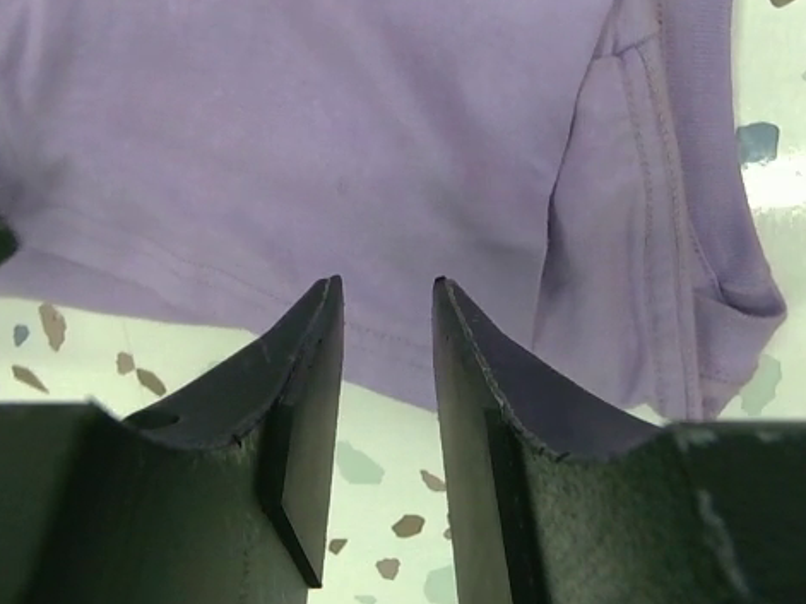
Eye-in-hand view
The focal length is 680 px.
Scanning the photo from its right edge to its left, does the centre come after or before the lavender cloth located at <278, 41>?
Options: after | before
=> before
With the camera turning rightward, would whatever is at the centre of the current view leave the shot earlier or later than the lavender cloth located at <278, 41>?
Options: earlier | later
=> later
